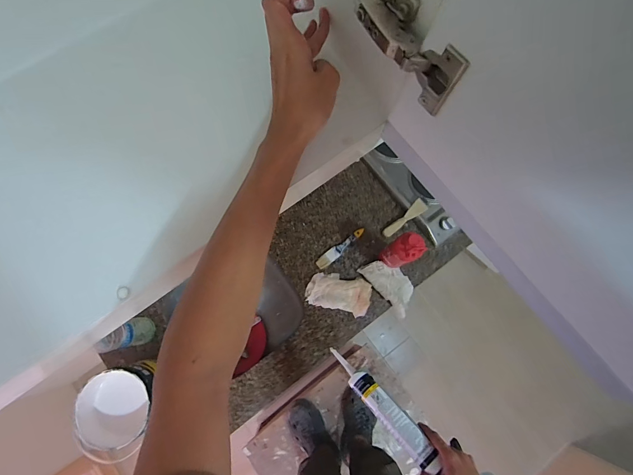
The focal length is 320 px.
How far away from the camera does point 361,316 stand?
98.4 cm

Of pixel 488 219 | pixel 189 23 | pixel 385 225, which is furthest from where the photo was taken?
pixel 385 225

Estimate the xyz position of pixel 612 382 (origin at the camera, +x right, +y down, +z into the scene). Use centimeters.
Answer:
(29.2, 14.4, 33.1)

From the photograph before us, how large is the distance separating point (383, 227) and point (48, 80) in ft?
2.927

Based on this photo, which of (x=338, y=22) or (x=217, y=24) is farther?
(x=217, y=24)

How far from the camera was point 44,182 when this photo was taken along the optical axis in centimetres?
45.6

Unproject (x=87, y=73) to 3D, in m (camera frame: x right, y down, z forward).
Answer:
(-0.332, -0.238, 0.452)

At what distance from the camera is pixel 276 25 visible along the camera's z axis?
30.1 centimetres

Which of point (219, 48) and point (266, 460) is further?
point (266, 460)

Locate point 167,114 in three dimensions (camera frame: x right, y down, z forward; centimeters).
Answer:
(-24.5, -20.0, 51.8)

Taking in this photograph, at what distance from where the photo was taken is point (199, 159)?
1.826 feet

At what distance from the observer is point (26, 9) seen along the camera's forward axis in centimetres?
39.0

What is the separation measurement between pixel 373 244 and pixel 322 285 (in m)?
0.219

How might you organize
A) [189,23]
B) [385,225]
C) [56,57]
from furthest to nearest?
[385,225], [189,23], [56,57]

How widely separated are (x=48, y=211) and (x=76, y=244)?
63mm

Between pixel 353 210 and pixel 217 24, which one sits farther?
pixel 353 210

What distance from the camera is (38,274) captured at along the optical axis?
46.1 centimetres

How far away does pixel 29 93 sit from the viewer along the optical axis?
417mm

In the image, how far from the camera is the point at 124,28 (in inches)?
17.95

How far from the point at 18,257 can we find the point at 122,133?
0.237 metres

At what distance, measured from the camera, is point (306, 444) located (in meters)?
1.123

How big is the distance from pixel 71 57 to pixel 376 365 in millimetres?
1240

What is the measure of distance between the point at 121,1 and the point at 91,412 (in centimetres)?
84.7
